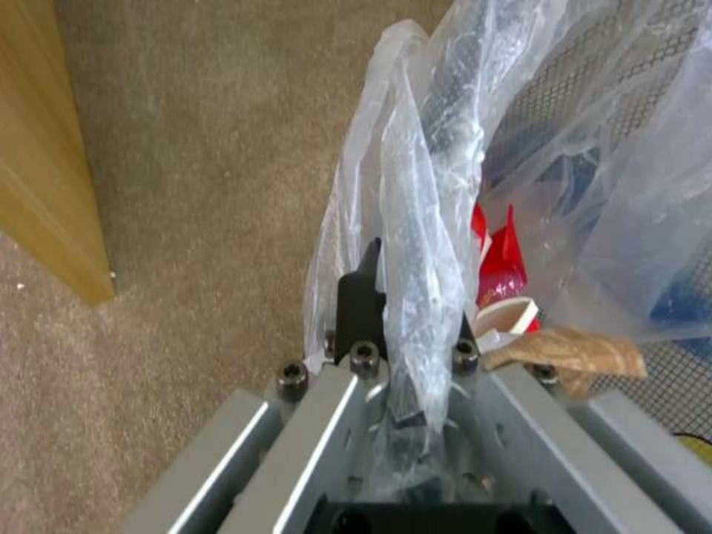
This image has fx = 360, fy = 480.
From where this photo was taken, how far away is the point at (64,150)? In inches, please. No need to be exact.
14

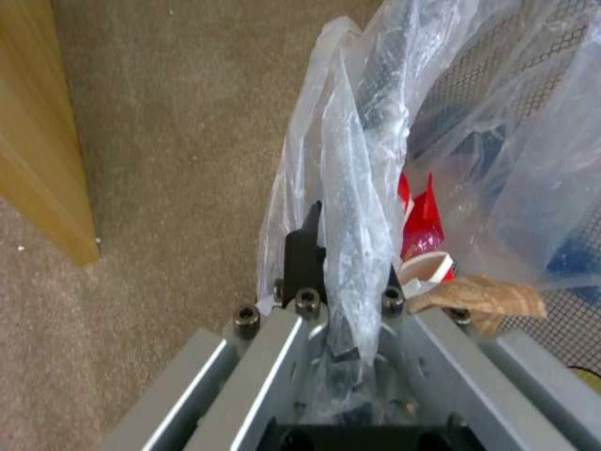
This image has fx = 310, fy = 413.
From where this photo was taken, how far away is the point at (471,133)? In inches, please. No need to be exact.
8

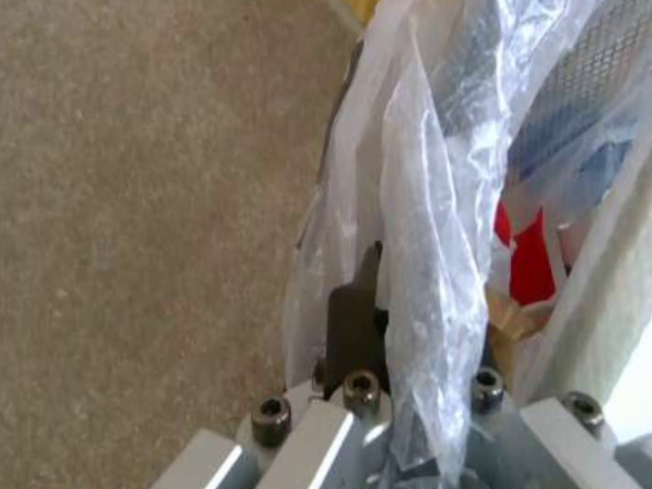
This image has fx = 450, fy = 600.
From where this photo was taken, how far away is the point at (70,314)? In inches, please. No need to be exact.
14

